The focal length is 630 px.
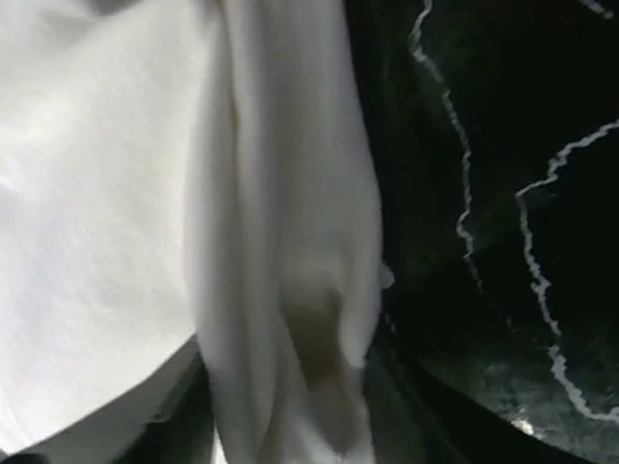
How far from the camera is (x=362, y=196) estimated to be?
116mm

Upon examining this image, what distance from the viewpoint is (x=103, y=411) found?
9.4 cm

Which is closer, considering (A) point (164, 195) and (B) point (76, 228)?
(A) point (164, 195)

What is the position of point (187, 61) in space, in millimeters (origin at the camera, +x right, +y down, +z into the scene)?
(-20, -28, 105)

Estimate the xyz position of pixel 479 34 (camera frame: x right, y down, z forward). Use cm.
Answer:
(2.6, -3.0, 9.6)

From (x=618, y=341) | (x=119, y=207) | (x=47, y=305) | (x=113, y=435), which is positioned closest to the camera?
(x=113, y=435)

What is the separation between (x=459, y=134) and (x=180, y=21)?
4.9 centimetres

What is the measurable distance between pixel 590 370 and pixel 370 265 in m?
0.045

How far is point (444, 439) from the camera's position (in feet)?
0.267

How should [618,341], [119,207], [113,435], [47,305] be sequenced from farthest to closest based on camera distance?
[47,305]
[119,207]
[618,341]
[113,435]

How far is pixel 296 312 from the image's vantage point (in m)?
0.122

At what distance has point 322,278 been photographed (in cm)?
12.1

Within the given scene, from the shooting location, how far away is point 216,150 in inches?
4.20

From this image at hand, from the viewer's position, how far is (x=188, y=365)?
11.6 centimetres

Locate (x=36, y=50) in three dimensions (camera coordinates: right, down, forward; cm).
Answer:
(-5.1, -3.4, 11.7)

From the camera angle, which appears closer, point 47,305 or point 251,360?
point 251,360

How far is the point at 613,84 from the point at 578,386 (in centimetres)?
6.0

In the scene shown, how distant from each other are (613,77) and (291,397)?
0.256ft

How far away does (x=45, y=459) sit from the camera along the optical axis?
73mm

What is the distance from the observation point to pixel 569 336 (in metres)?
0.115

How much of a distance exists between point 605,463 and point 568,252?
0.051 m

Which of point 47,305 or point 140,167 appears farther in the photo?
point 47,305

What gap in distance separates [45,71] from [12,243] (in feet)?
0.212
